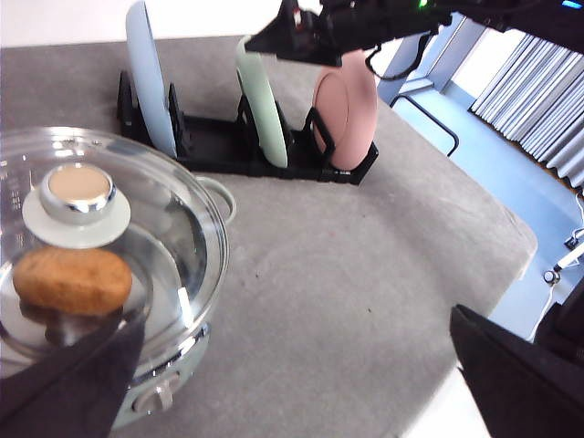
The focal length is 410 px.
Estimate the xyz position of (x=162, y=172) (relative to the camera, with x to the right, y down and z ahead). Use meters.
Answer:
(-0.144, -0.046, 0.423)

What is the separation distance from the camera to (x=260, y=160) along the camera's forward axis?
26.45 inches

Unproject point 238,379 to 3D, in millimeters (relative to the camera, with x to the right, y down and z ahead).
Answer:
(-70, 173, 449)

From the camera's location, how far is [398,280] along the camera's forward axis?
0.648m

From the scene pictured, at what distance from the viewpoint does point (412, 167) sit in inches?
35.51

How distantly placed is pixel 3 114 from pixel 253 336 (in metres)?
0.452

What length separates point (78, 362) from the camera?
94mm

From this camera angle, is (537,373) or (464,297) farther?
(464,297)

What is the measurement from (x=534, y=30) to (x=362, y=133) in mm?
278

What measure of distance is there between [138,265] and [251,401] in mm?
191

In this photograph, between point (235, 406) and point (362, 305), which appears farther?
point (362, 305)

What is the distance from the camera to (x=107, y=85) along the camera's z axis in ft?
2.253

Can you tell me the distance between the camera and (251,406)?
43.5 cm

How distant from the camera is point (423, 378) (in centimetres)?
54.4

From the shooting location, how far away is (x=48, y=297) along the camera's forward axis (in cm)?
34.9

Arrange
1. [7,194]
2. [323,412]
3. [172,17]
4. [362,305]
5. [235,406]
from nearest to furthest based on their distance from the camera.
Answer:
1. [7,194]
2. [235,406]
3. [323,412]
4. [362,305]
5. [172,17]

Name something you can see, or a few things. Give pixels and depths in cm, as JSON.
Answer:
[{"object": "potato", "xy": [72, 280], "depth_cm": 34.7}]

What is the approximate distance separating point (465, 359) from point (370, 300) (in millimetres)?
499
